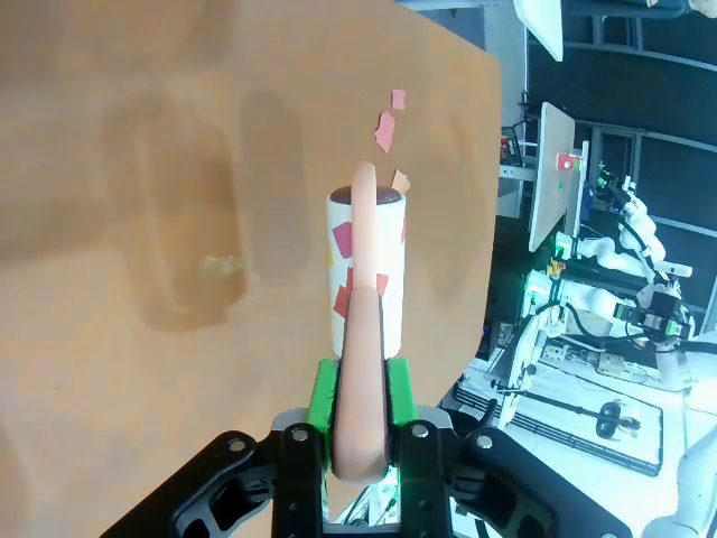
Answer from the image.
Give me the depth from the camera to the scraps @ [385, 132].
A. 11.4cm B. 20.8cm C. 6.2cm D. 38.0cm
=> D
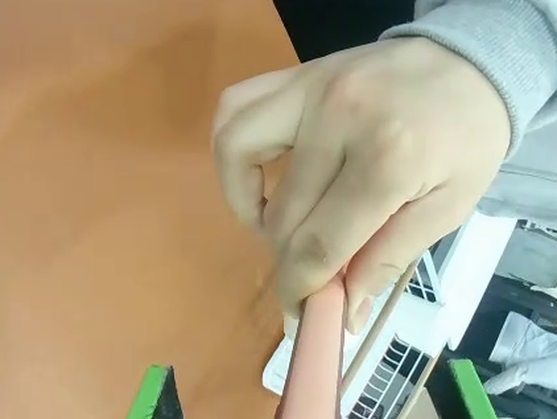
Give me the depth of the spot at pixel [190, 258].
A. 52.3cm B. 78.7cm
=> A
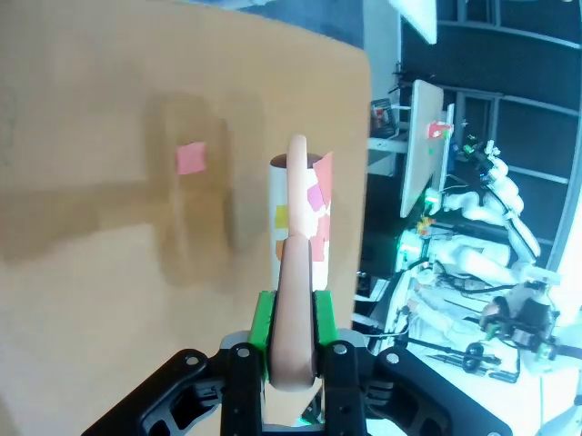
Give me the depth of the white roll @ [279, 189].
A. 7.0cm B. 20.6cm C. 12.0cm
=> B
